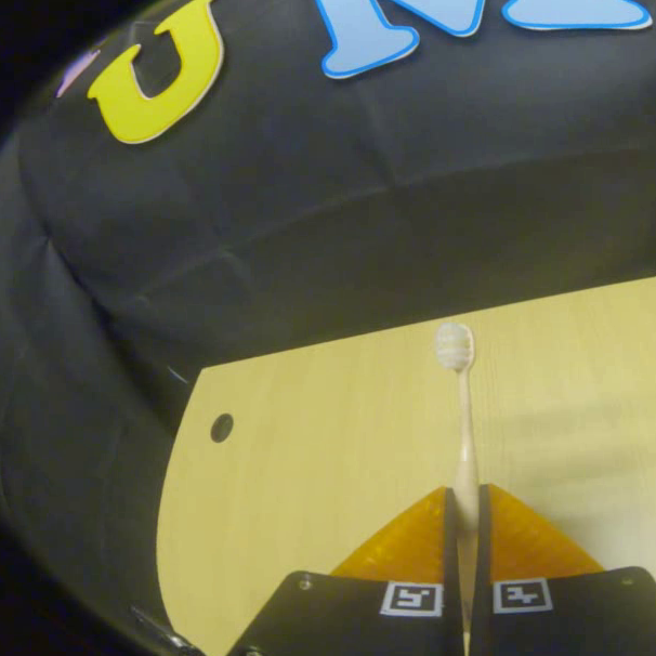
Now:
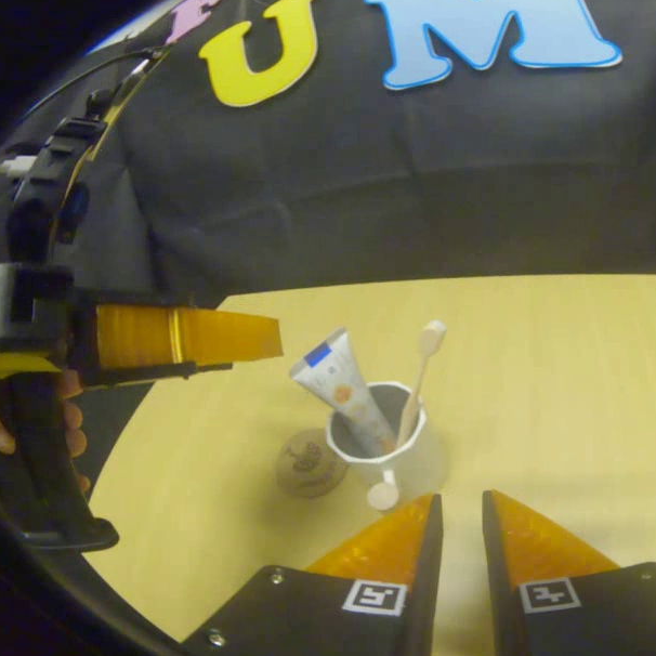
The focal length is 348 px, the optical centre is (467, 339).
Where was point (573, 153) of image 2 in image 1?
[604, 137]
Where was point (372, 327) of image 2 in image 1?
[399, 398]
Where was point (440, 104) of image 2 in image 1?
[410, 89]
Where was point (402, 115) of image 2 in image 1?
[359, 110]
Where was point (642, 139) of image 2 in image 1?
out of view
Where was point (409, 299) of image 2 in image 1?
[430, 348]
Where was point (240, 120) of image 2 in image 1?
[150, 157]
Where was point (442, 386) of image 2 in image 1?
[521, 473]
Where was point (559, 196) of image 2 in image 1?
[590, 193]
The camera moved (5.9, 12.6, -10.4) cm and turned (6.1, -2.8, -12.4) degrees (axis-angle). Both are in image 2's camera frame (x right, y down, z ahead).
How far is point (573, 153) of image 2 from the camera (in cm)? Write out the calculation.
Match in image 1: (604, 137)
Lens distortion: too large to triangulate
Estimated depth ≈ 41.8 cm
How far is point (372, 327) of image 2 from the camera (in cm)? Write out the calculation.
Match in image 1: (399, 398)
Lens distortion: too large to triangulate
Estimated depth ≈ 50.4 cm
